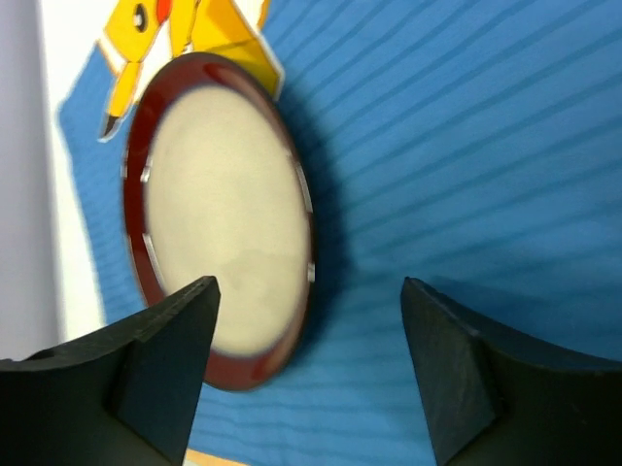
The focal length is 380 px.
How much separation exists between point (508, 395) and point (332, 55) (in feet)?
0.502

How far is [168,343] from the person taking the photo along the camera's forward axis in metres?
0.100

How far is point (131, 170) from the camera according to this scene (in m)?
0.289

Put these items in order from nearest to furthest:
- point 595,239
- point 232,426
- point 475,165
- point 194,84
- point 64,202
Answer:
point 595,239
point 475,165
point 194,84
point 232,426
point 64,202

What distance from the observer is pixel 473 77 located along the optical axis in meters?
0.133

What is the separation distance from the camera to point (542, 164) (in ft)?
0.399

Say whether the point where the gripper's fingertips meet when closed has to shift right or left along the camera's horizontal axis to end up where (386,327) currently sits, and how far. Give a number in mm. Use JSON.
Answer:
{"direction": "right", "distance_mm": 35}

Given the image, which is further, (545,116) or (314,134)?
(314,134)

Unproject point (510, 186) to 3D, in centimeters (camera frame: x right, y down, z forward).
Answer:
(6.9, -1.5, 12.9)

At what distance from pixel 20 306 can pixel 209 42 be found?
53.1 centimetres

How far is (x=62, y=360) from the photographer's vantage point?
0.220 ft

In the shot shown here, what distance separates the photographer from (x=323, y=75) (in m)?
0.177

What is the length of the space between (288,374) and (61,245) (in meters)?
0.436

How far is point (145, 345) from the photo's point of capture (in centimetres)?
8.6

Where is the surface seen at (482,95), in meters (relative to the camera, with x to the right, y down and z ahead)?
(0.061, -0.047, 0.131)

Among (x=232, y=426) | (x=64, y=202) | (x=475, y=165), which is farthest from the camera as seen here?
(x=64, y=202)

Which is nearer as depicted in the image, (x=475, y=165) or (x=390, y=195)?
(x=475, y=165)

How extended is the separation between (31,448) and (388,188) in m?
0.138

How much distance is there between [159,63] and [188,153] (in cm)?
7.7

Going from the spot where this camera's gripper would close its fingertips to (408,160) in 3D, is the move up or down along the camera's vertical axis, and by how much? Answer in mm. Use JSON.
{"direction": "up", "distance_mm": 49}

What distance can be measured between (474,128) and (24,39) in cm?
56.2

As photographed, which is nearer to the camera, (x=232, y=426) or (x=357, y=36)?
(x=357, y=36)

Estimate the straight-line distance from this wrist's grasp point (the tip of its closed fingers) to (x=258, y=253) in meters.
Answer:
0.078

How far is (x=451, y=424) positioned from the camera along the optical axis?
0.096m

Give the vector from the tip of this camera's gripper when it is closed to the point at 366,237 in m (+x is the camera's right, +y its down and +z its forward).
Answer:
(0.026, -0.018, 0.022)

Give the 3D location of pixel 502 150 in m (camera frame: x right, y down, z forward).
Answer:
(0.066, -0.027, 0.129)

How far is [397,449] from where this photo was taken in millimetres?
173
